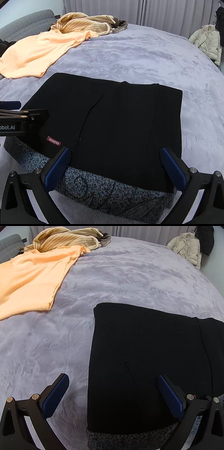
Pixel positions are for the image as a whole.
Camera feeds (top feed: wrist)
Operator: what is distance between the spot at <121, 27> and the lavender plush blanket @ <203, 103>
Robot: The distance is about 87.0 centimeters.
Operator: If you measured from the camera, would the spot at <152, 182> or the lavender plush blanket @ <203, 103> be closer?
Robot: The spot at <152, 182> is closer to the camera.
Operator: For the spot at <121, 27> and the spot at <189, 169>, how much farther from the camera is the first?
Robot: Depth difference is 63.8 centimeters.
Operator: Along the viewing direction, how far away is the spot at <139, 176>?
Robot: Looks like 8.5 centimeters.
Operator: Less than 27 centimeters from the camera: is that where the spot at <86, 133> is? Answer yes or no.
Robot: Yes.
